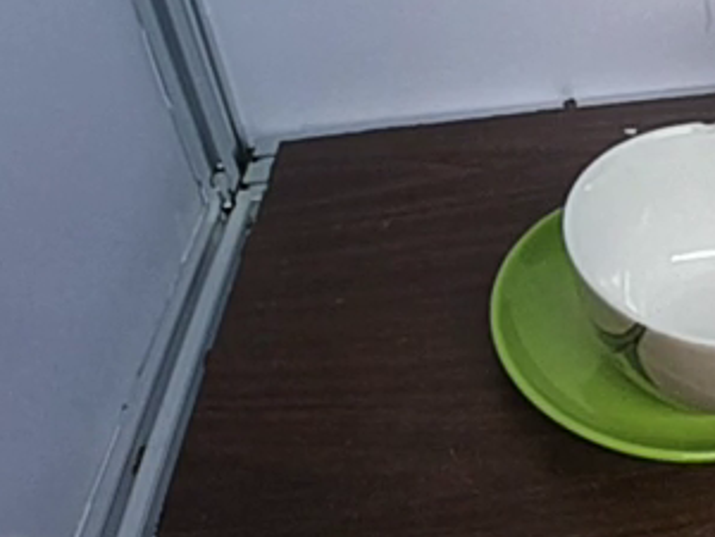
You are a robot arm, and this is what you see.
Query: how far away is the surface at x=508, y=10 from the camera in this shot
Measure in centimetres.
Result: Roughly 44.5 cm
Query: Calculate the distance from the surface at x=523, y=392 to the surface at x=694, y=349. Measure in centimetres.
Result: Roughly 9.5 cm
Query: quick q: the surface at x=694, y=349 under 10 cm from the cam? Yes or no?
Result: No
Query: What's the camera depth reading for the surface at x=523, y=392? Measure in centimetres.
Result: Roughly 29.7 cm
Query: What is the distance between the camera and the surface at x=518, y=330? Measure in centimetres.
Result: Roughly 30.0 cm
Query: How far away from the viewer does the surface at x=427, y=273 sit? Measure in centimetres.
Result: Roughly 36.3 cm
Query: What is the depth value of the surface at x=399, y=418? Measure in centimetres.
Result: Roughly 30.0 cm
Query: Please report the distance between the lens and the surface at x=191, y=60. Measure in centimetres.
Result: Roughly 46.8 cm
